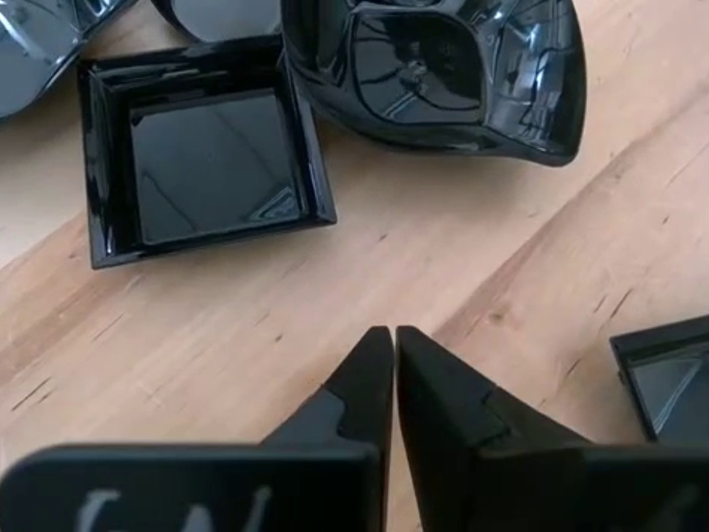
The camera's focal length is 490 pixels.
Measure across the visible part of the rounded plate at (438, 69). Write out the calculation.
Actual size ≈ 8.0 cm
Edges: (297, 80), (585, 80)
Apparent size = 585 − 297 = 288 px
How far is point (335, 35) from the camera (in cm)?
15.2
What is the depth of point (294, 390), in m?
0.129
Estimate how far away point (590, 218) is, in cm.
14.8
